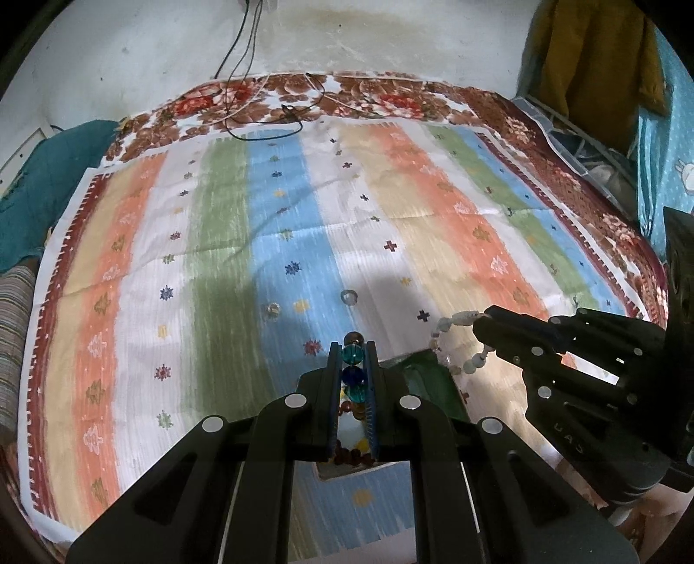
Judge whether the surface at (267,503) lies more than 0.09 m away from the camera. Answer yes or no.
no
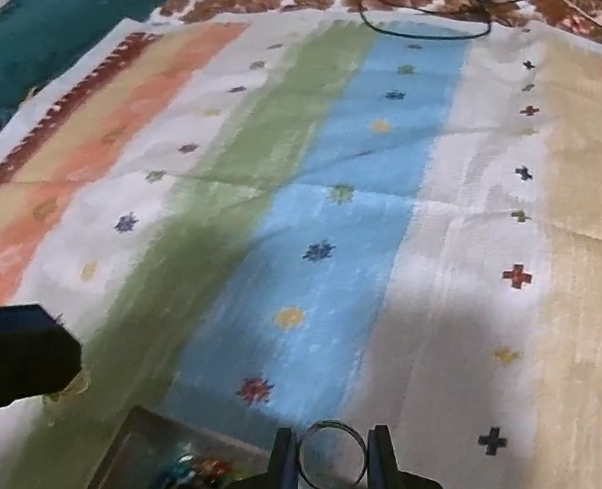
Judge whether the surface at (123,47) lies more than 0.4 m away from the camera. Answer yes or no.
yes
